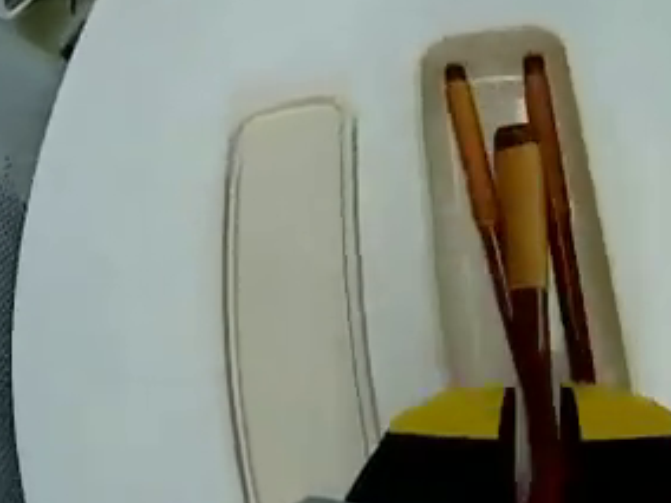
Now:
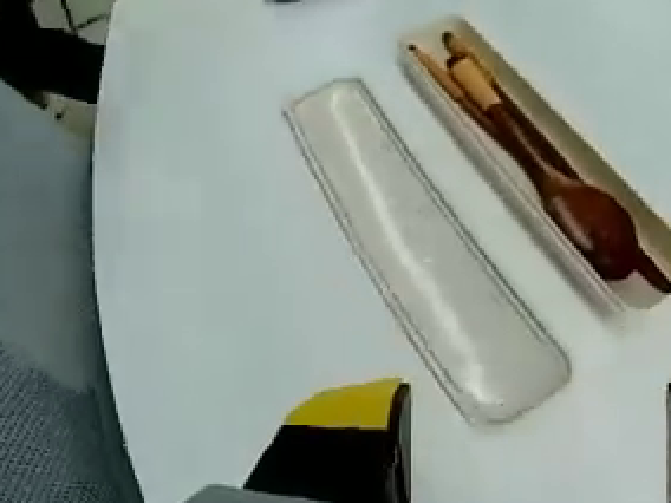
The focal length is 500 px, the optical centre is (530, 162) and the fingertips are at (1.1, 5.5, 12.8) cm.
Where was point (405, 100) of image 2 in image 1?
[398, 162]
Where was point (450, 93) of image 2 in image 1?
[468, 199]
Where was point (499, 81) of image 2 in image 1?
[571, 209]
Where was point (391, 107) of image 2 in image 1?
[371, 168]
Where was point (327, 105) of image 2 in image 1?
[287, 130]
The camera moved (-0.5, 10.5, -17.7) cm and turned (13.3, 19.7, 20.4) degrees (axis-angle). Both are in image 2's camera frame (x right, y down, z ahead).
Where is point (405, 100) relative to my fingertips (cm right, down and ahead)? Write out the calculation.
Same point in image 1: (398, 162)
Lens distortion: small
Corrected for the turn = (398, 162) rotated by (-13.3, -19.7, -20.4) degrees = (213, 381)
Shift in y = 381 - 100 = 281 px
Pixels from centre = 381 - 162 = 219 px
Depth = (focal length × move down - pixels from centre × move ahead) / shift = (500 × 10.5 - 219 × (-17.7)) / 281 = (5250 - (-3876.3)) / 281 = 9126.3 / 281 = 32.5 cm
Right of the camera ≈ -8.4 cm
Down from the camera ≈ -4.2 cm
Offset = (right, down, depth) - fingertips = (-8.4, -4.2, 32.5) - (1.1, 5.5, 12.8) = (-9.5, -9.7, 19.7) cm
Between the fingers? no
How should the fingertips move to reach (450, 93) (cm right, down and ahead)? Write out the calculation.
Same point in image 1: (468, 199)
Lens distortion: small
Corrected for the turn = (468, 199) rotated by (-13.3, -19.7, -20.4) degrees = (316, 386)
Shift in y = 386 - 93 = 293 px
Pixels from centre = 386 - 162 = 224 px
Depth = (focal length × move down - pixels from centre × move ahead) / shift = (500 × 10.5 - 224 × (-17.7)) / 293 = (5250 - (-3964.8)) / 293 = 9214.8 / 293 = 31.4 cm
Right of the camera ≈ -5.2 cm
Down from the camera ≈ -4.4 cm
Offset = (right, down, depth) - fingertips = (-5.2, -4.4, 31.4) - (1.1, 5.5, 12.8) = (-6.3, -9.9, 18.6) cm
Between the fingers? no
